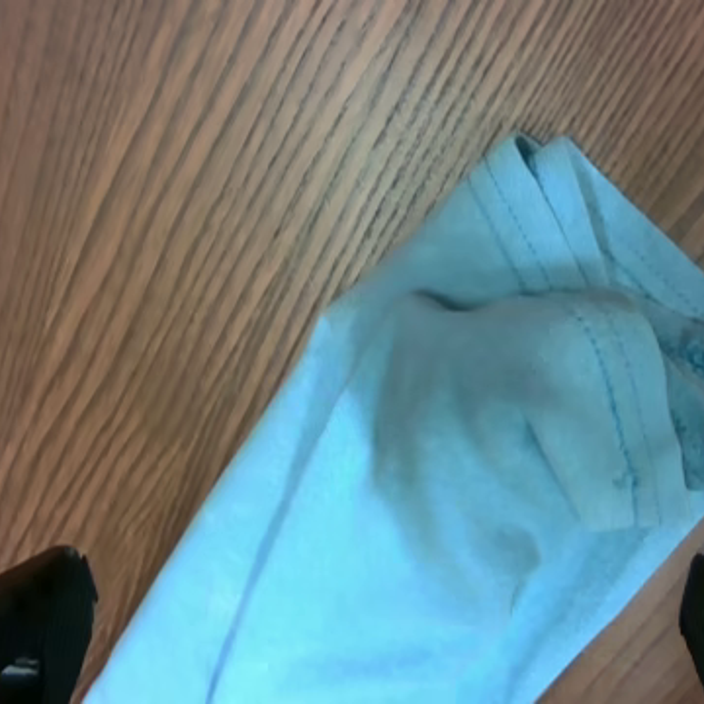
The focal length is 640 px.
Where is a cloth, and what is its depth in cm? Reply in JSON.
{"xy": [538, 394], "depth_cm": 15.9}
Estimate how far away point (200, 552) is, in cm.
24.3
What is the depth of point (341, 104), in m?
0.194
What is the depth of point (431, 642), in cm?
23.3
